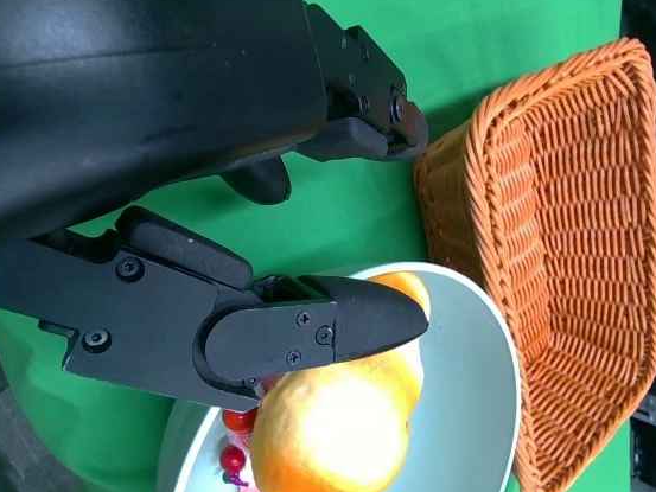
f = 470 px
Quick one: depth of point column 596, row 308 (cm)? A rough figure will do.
Estimated at 41 centimetres.
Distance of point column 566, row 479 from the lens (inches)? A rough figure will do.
The depth is 13 inches.
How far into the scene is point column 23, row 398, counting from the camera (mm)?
Looks like 211 millimetres.
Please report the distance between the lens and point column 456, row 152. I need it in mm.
267 millimetres or so.
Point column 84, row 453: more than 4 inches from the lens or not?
yes
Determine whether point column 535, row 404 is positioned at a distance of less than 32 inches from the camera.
yes
